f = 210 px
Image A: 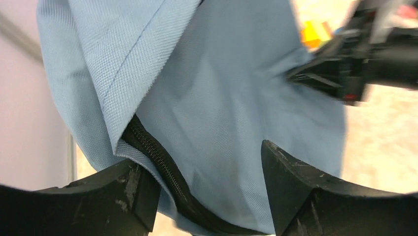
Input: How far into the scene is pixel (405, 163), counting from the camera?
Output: ~0.387 metres
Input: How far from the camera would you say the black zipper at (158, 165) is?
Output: ~0.107 metres
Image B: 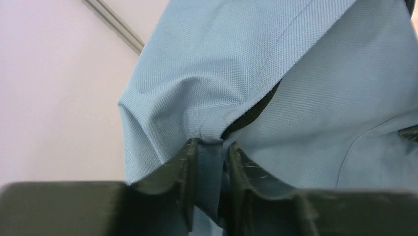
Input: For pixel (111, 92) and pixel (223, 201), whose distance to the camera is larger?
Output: pixel (111, 92)
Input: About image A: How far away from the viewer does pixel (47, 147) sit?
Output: ~0.511 metres
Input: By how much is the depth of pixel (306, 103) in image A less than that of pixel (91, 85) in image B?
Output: 0.223 metres
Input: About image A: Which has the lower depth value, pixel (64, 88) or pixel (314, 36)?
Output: pixel (64, 88)
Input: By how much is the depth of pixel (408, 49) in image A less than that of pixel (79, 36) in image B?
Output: 0.341 metres
